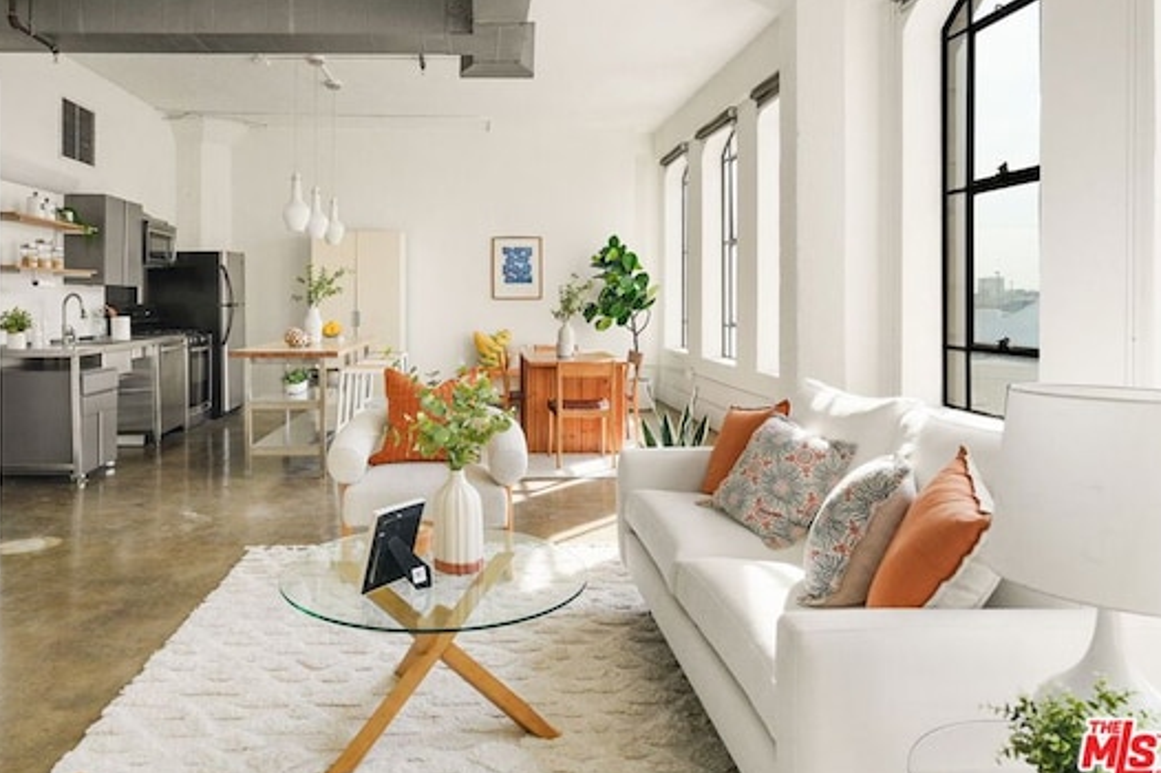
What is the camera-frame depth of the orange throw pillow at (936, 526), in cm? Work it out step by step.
Opposite edges: (970, 459), (866, 606)
Real span across the view: about 39.4 cm
Span in the image = sqrt((970 - 866)^2 + (606 - 459)^2) = 180 px
Focal length: about 840 px
Depth = focal length * real span / span in the image = 840 * 39.4 / 180 = 183.9 cm
